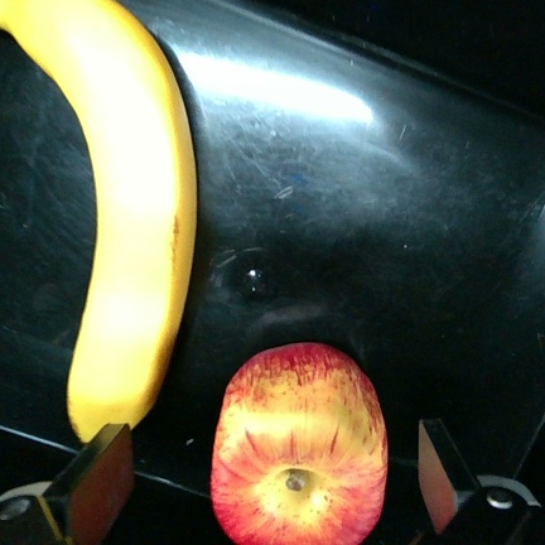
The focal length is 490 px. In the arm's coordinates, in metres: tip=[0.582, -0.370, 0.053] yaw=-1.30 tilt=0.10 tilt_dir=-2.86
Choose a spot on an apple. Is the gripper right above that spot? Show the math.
Apple: at (298, 478)
Going straight down, the gripper lands at: (278, 432)
Error right in the picture ~ 0.006 m
Error up in the picture ~ -0.016 m
Picture right, in the arm's axes = (cos(yaw), sin(yaw)) = (cos(-1.30), sin(-1.30)) = (0.267, -0.964)
Picture up, in the arm's axes = (-sin(yaw), cos(yaw)) = (0.964, 0.267)
Move = error right * picture right + error up * picture up = 0.006 * (0.267, -0.964) + (-0.016) * (0.964, 0.267) = (-0.014, -0.010) m
Goal = tip + move = (0.582, -0.370) + (-0.014, -0.010) = (0.568, -0.380) m
Length of the move = sqrt((-0.014)**2 + (-0.010)**2) = 0.017 m
Lined up (within 0.02 m)? 0.017 < 0.02, so yes
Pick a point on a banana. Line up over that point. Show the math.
Banana: at (110, 68)
Going straight down, the gripper lands at: (278, 432)
Error right in the picture ~ -0.055 m
Error up in the picture ~ 0.122 m
Picture right, in the arm's axes = (cos(yaw), sin(yaw)) = (cos(-1.30), sin(-1.30)) = (0.267, -0.964)
Picture up, in the arm's axes = (-sin(yaw), cos(yaw)) = (0.964, 0.267)
Move = error right * picture right + error up * picture up = -0.055 * (0.267, -0.964) + 0.122 * (0.964, 0.267) = (0.103, 0.086) m
Goal = tip + move = (0.582, -0.370) + (0.103, 0.086) = (0.685, -0.284) m
Length of the move = sqrt(0.103**2 + 0.086**2) = 0.134 m
Lined up already (within 0.02 m)? 0.134 >= 0.02, so no
